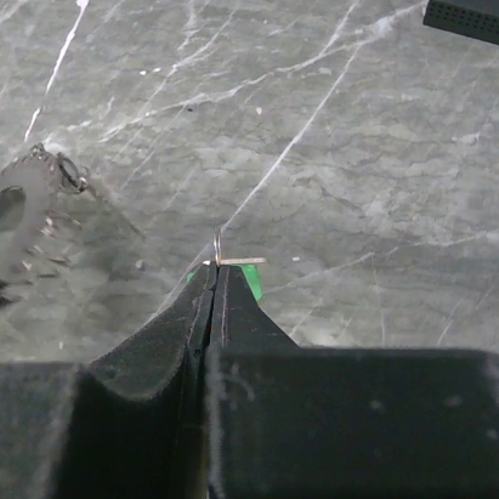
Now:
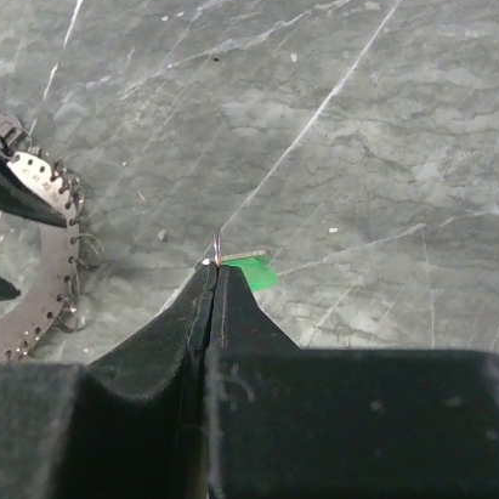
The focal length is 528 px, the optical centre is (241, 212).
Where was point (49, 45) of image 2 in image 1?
[31, 91]
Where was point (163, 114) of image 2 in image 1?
[141, 156]
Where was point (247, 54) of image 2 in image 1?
[217, 106]
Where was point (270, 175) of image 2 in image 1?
[239, 210]
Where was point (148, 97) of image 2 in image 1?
[127, 141]
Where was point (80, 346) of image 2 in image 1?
hidden
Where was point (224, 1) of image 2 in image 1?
[196, 61]
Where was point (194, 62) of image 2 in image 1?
[170, 111]
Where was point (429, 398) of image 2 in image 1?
on the gripper
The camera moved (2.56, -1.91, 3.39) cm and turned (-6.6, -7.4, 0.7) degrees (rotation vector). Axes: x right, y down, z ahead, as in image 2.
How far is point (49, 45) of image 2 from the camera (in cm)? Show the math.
Same point in image 1: (31, 91)
Lens distortion: small
With the camera's turn undone = (31, 91) rotated by (6.6, 7.4, -0.7) degrees = (99, 34)
Shift in x = 99 − 49 = 50 px
Pixels from centre = 99 − 241 = -142 px
Depth = (focal length × move right − pixels from centre × move ahead) ÷ shift = (528 × 2.56 − (-142) × 3.39) ÷ 50 = (1351.68 − (-481.38)) ÷ 50 = 1833.06 ÷ 50 = 36.7 cm
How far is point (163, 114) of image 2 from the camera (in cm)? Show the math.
Same point in image 1: (141, 156)
Lens distortion: small
With the camera's turn undone = (141, 156) rotated by (6.6, 7.4, -0.7) degrees = (208, 96)
Shift in x = 208 − 163 = 45 px
Pixels from centre = 208 − 241 = -33 px
Depth = (focal length × move right − pixels from centre × move ahead) ÷ shift = (528 × 2.56 − (-33) × 3.39) ÷ 45 = (1351.68 − (-111.87)) ÷ 45 = 1463.55 ÷ 45 = 32.5 cm
